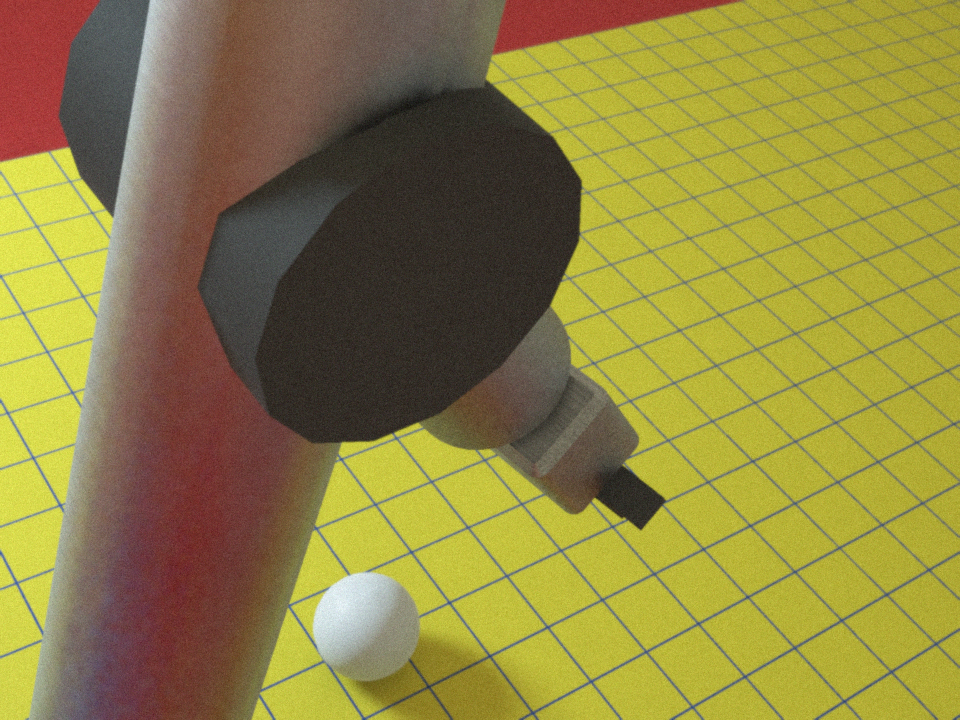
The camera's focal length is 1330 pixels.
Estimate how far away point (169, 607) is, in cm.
41.6
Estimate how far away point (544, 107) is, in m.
1.486
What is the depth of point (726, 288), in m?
1.299
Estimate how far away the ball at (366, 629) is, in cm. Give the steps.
Physical span ≈ 7.0 cm
Opposite edges: (366, 573), (366, 680)
Span in pixels = 680 − 573 = 107 px
Distance from the camera = focal length × physical span / span in pixels = 1330 × 7.0 / 107 = 87.0 cm
